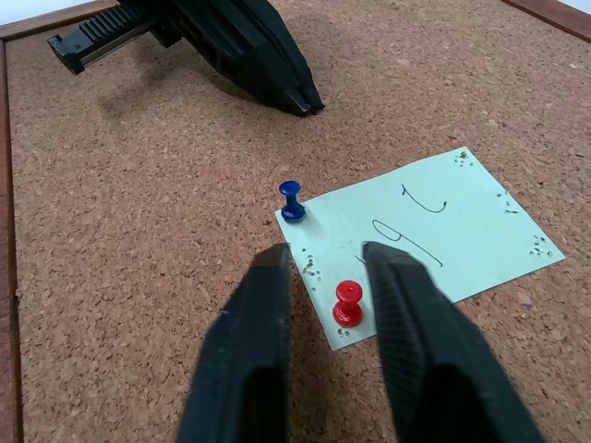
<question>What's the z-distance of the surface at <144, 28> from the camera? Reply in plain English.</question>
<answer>16.4 cm from the camera.</answer>
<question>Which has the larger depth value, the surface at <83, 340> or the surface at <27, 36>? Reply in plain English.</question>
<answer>That's the surface at <27, 36>.</answer>
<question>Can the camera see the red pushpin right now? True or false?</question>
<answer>True.</answer>
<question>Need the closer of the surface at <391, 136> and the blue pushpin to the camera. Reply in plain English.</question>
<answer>That would be the blue pushpin.</answer>
